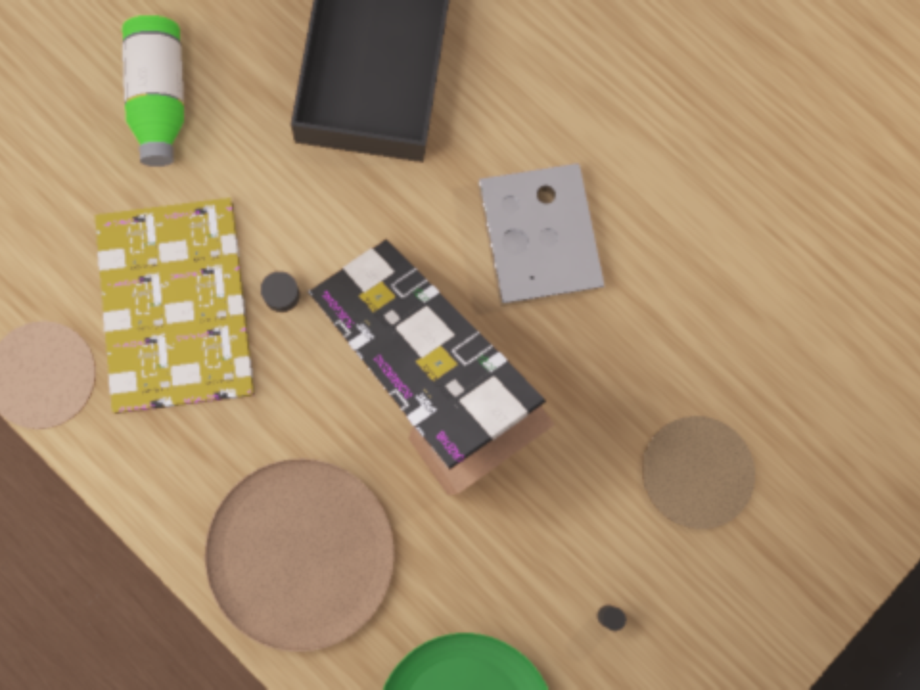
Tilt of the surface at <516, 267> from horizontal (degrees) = 0
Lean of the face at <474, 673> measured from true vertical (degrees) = 90
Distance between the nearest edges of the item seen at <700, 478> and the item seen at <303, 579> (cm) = 22.7
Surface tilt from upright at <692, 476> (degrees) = 90
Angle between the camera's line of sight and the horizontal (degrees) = 80
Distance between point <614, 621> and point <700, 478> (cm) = 14.9
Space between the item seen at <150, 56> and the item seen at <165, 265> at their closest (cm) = 3.8
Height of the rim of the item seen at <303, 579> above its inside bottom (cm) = 1.0
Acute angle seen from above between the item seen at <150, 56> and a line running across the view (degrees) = 85
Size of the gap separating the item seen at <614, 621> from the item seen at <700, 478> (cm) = 9.0
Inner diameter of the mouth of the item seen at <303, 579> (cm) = 16.1
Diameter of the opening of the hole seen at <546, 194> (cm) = 1.8
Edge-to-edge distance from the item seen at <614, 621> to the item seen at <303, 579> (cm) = 18.2
